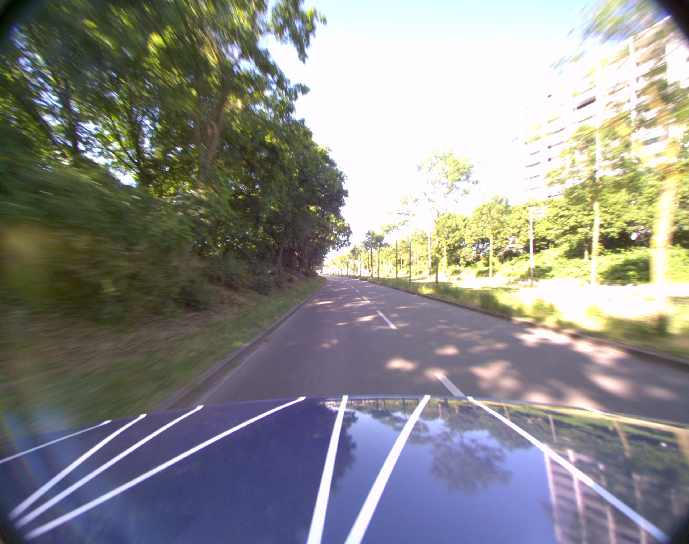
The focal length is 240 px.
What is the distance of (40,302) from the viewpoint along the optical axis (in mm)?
4152

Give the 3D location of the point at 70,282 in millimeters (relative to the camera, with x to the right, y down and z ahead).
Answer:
(-4716, 130, 4151)

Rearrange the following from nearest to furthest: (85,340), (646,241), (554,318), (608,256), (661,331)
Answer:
(85,340) < (661,331) < (554,318) < (608,256) < (646,241)

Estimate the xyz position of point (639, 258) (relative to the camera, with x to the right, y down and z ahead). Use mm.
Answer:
(26108, -1465, 21489)

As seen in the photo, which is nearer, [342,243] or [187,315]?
[187,315]

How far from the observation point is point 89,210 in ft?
13.7

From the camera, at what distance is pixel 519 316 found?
6994 millimetres

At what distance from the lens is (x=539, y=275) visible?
2981cm

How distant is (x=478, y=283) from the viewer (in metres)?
24.1

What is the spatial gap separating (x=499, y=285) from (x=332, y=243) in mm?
22891

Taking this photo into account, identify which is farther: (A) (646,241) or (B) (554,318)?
(A) (646,241)

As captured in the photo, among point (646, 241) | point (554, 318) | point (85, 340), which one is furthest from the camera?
point (646, 241)

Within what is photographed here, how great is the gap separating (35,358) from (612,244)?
4171 centimetres

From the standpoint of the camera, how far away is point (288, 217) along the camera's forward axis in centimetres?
1317

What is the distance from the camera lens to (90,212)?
404 centimetres

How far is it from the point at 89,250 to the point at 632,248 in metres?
38.5

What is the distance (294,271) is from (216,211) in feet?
74.8

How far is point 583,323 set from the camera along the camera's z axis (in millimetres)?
5673

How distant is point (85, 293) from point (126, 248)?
39.1 inches

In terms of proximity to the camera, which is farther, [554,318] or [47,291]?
[554,318]

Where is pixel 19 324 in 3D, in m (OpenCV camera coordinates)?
(-5.04, 0.76, 3.74)

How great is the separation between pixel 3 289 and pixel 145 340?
7.63 feet

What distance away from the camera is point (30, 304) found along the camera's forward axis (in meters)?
4.19
